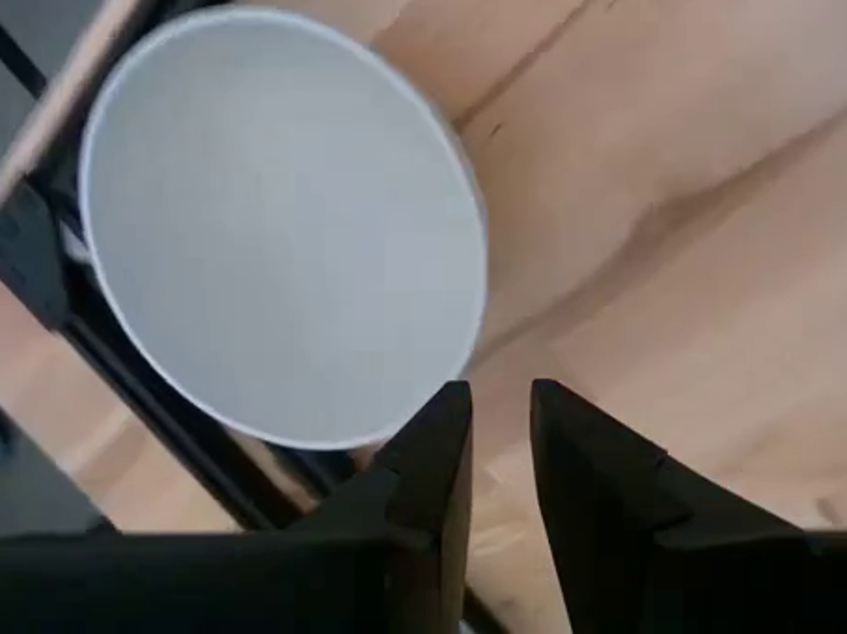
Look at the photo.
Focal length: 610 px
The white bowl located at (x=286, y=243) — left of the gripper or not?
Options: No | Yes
Yes
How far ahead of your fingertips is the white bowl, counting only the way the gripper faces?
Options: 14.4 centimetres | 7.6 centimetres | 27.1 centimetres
14.4 centimetres
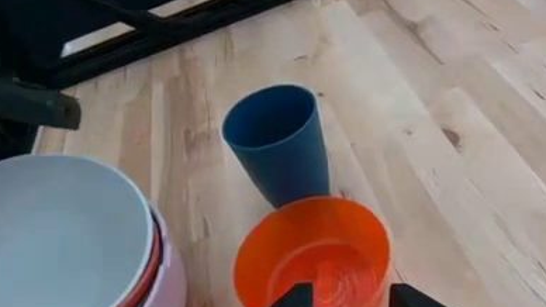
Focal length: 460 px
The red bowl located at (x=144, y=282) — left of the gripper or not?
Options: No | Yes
Yes
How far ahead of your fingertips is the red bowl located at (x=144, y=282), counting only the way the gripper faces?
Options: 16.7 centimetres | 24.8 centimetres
16.7 centimetres
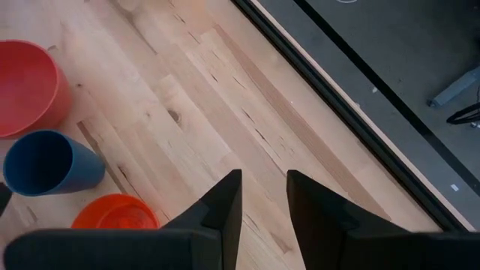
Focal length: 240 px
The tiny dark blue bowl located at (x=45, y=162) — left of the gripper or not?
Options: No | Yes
Yes
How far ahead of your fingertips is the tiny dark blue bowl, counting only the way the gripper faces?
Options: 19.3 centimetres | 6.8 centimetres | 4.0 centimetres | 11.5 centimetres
19.3 centimetres
